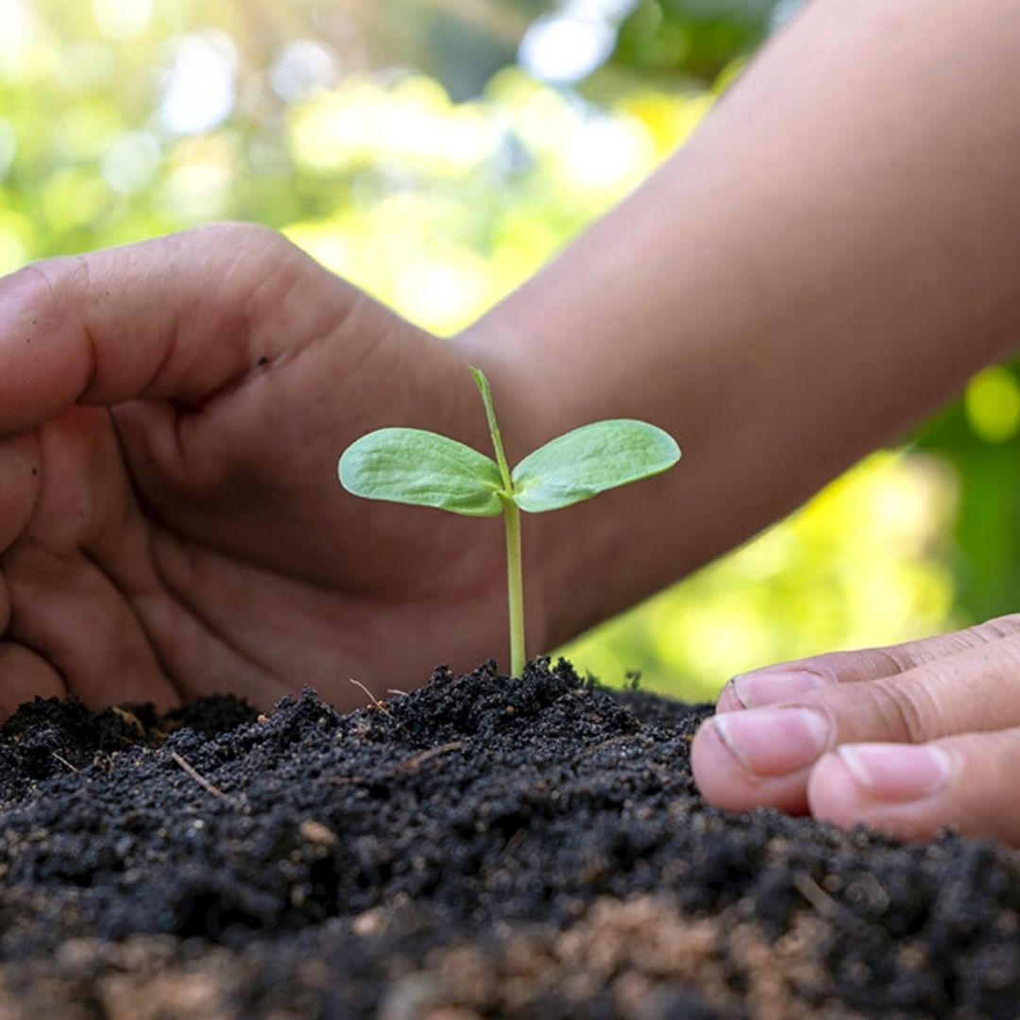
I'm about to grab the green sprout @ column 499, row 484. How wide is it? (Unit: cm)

roughly 5.1cm

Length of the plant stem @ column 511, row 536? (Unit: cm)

roughly 4.8cm

